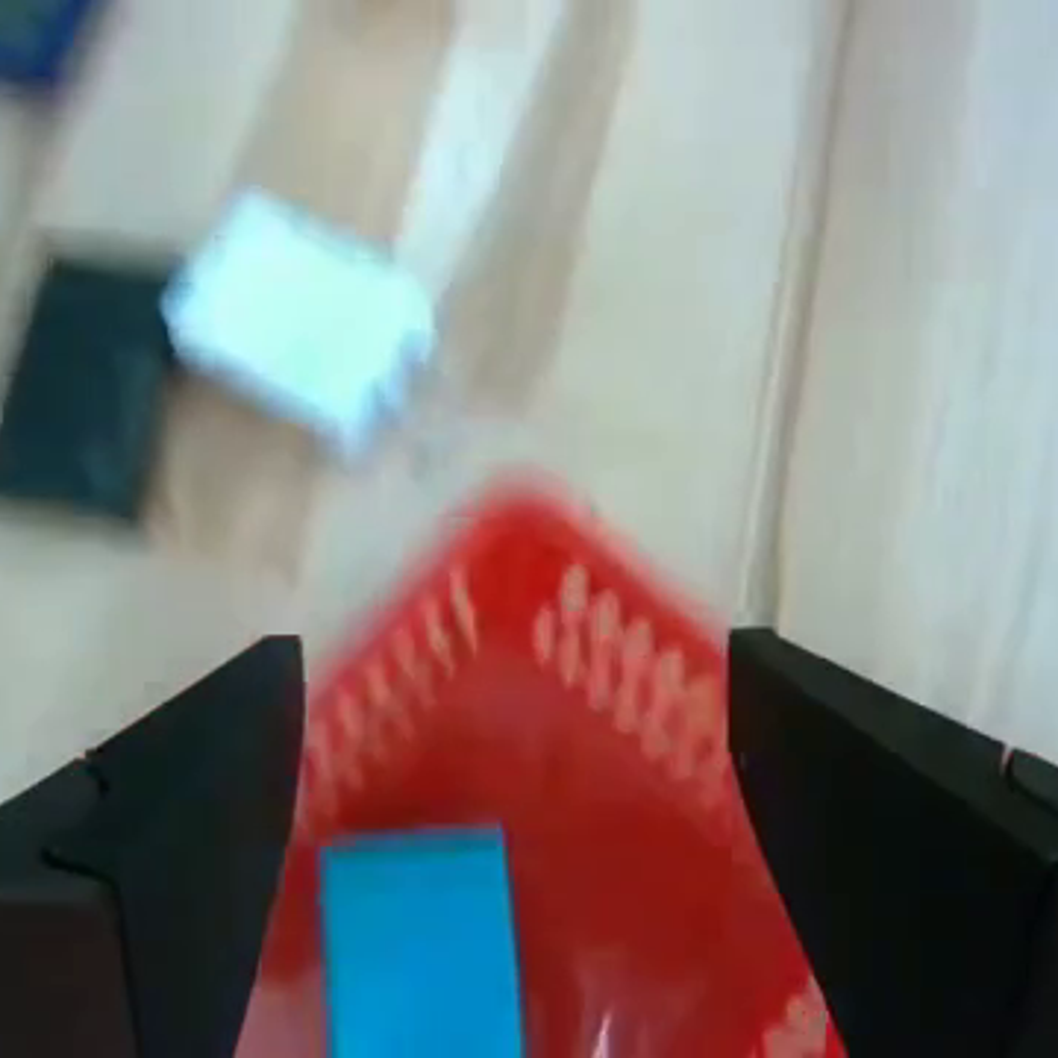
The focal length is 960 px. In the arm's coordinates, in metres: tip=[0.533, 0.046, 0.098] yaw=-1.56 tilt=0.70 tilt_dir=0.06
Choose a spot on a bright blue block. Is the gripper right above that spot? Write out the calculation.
Bright blue block: at (412, 891)
Spot straight below the gripper: (514, 760)
Offset right in the picture ≈ -0.019 m
Offset up in the picture ≈ -0.026 m
Picture right, in the arm's axes = (cos(yaw), sin(yaw)) = (cos(-1.56), sin(-1.56)) = (0.011, -1.000)
Picture up, in the arm's axes = (-sin(yaw), cos(yaw)) = (1.000, 0.011)
Move = offset right × picture right + offset up × picture up = -0.019 × (0.011, -1.000) + (-0.026) × (1.000, 0.011) = (-0.026, 0.019) m
Goal = tip + move = (0.533, 0.046) + (-0.026, 0.019) = (0.507, 0.065) m
Distance to move = √((-0.026)² + 0.019²) = 0.032 m
Lined up (within 0.02 m)? 0.032 ≥ 0.02, so no
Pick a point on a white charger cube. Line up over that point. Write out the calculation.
White charger cube: at (295, 310)
Spot straight below the gripper: (514, 760)
Offset right in the picture ≈ -0.046 m
Offset up in the picture ≈ 0.093 m
Picture right, in the arm's axes = (cos(yaw), sin(yaw)) = (cos(-1.56), sin(-1.56)) = (0.011, -1.000)
Picture up, in the arm's axes = (-sin(yaw), cos(yaw)) = (1.000, 0.011)
Move = offset right × picture right + offset up × picture up = -0.046 × (0.011, -1.000) + 0.093 × (1.000, 0.011) = (0.092, 0.047) m
Goal = tip + move = (0.533, 0.046) + (0.092, 0.047) = (0.625, 0.093) m
Distance to move = √(0.092² + 0.047²) = 0.103 m
Lined up to begin with (within 0.02 m)? 0.103 ≥ 0.02, so no
